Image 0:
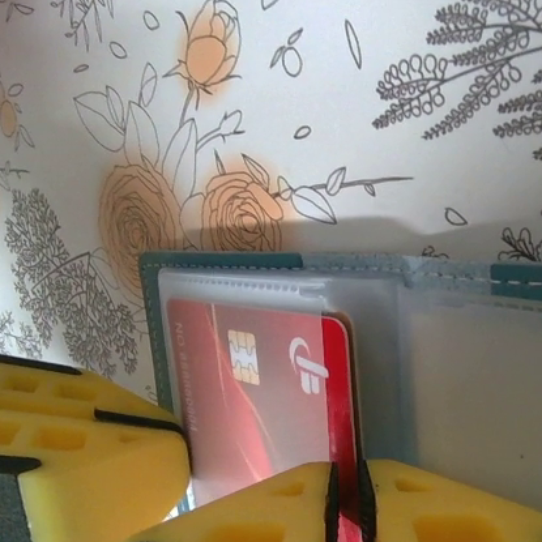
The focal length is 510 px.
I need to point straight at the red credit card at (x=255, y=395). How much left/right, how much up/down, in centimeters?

1.9 to the left / 0.9 up

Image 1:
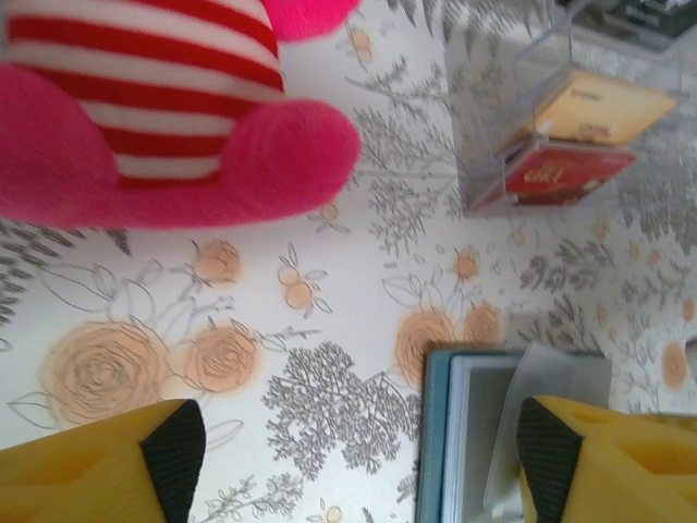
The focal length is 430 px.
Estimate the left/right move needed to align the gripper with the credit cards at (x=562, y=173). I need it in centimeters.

11.4 to the right

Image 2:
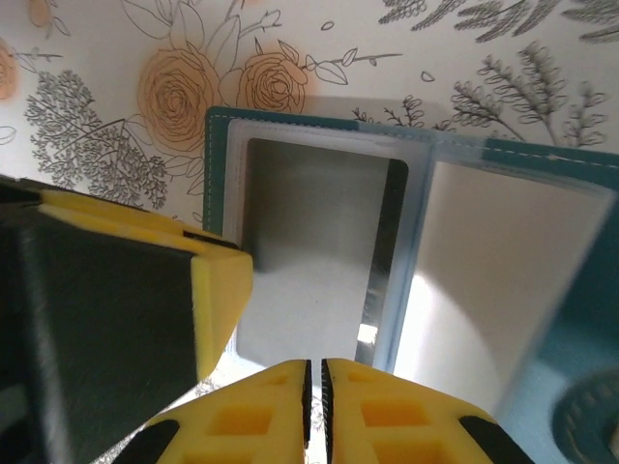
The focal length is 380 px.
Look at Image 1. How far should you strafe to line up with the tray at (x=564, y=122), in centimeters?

10.5 to the right

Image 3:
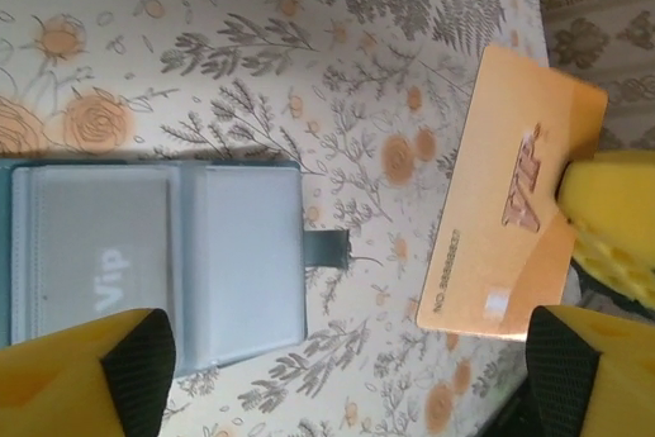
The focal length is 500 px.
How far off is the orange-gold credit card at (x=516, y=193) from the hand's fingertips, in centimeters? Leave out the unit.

8.0

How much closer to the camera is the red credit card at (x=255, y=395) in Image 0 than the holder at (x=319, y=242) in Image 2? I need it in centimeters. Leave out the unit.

2.2

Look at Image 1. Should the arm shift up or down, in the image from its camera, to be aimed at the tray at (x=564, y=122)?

up

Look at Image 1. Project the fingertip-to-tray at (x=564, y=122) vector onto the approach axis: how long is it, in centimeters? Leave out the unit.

15.4

